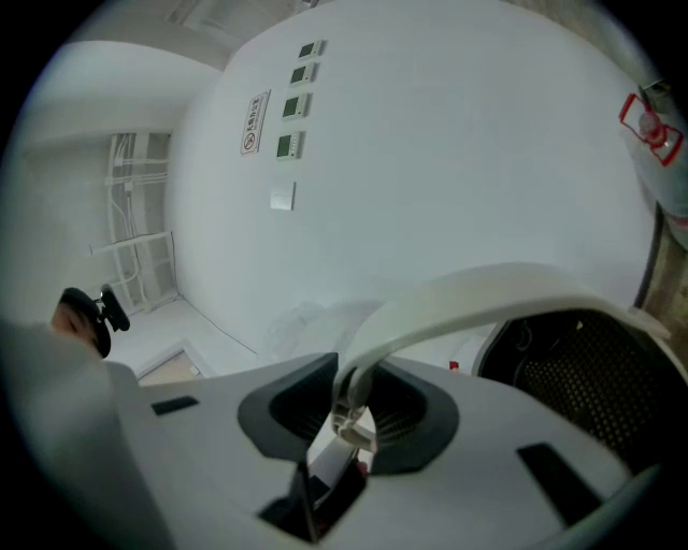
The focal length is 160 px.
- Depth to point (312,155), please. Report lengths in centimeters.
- 38.6 cm
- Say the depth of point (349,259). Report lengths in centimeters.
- 43.1 cm
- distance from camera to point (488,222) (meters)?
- 0.274 m
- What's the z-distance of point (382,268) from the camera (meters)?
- 0.402 m
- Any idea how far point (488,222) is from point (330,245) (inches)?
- 15.2 in
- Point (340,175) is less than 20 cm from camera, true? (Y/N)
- N
